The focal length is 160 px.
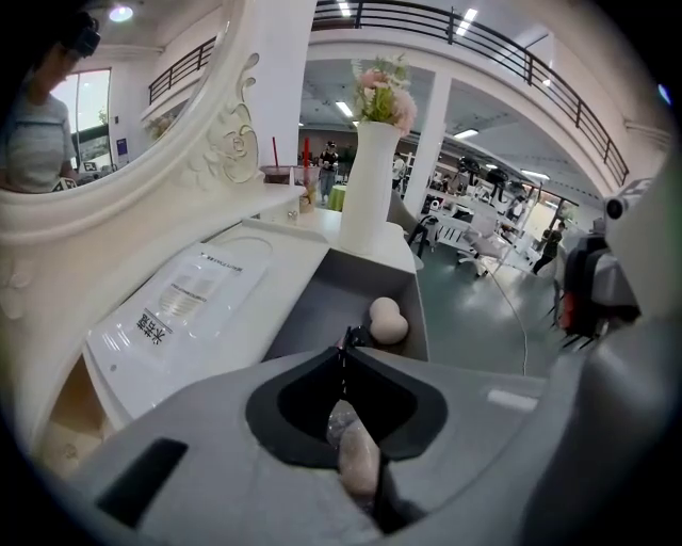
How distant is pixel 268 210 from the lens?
0.27m

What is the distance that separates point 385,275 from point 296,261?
0.11 metres

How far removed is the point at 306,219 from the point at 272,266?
334 millimetres

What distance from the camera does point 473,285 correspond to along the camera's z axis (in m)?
1.67

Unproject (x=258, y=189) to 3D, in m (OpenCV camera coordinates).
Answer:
(-0.208, -0.200, 0.356)

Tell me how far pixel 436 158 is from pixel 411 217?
162.1 centimetres

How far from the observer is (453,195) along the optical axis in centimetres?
233.1

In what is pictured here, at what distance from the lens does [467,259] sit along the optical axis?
1.99 meters

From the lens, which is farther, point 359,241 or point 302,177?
point 302,177

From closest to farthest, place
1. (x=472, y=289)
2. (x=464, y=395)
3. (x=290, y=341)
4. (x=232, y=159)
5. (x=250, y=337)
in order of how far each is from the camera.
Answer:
(x=464, y=395), (x=250, y=337), (x=290, y=341), (x=232, y=159), (x=472, y=289)

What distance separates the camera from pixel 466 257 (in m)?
2.12

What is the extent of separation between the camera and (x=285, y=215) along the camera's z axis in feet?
1.12

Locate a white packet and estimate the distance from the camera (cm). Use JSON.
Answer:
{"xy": [197, 294], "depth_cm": 10.7}

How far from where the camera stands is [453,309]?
1.31 metres

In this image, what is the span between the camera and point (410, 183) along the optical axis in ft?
6.88

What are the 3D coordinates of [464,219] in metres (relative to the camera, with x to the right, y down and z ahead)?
(2.620, -1.057, 2.869)

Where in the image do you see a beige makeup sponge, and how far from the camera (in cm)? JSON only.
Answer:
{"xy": [387, 321], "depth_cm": 16.0}

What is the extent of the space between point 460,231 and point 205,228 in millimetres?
3530

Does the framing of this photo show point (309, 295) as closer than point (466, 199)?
Yes
